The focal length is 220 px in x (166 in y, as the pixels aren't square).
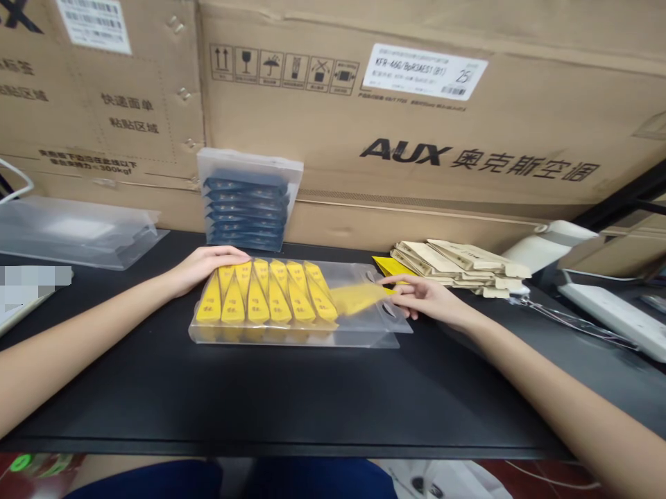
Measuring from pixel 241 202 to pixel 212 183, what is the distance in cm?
5.6

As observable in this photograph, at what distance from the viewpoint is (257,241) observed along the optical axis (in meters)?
0.403

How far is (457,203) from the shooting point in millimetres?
463

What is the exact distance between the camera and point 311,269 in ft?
1.066

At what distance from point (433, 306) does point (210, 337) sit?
292mm

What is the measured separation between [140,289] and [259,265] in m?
0.148

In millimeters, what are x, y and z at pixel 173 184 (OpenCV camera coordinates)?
(-278, -153, 334)

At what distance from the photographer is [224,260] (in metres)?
0.273

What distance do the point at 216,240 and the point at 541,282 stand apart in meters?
0.718

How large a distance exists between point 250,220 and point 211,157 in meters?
0.136

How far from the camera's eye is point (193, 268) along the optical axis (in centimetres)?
24.6

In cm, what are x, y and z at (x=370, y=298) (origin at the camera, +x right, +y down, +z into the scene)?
(4.9, 9.1, 32.6)

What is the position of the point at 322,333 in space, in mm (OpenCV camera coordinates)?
(-15, 135, 266)

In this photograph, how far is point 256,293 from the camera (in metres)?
0.254

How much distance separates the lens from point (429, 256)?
1.560ft

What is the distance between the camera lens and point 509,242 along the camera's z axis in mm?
583

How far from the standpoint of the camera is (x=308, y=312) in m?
0.251
